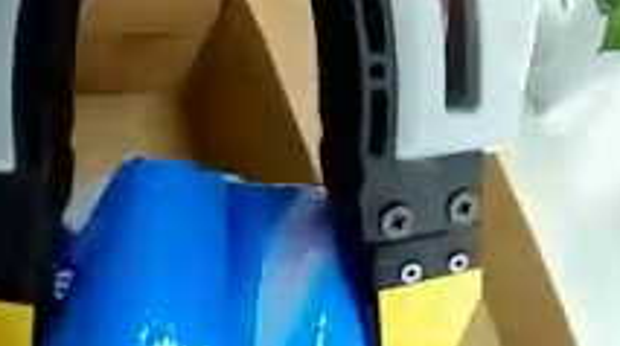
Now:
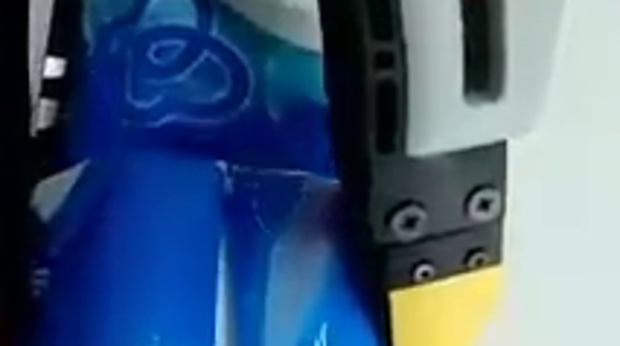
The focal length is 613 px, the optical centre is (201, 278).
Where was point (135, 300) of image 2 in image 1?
moved
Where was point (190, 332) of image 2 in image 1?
moved
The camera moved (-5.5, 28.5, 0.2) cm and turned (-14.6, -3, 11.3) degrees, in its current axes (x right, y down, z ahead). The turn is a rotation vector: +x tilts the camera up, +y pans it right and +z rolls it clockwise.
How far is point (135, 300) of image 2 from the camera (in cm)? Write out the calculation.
Same point in image 1: it moved, so can't triangulate
Depth by eye ≈ 9.4 cm
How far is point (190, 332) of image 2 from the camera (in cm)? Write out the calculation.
Same point in image 1: it moved, so can't triangulate
Depth by eye ≈ 9.3 cm
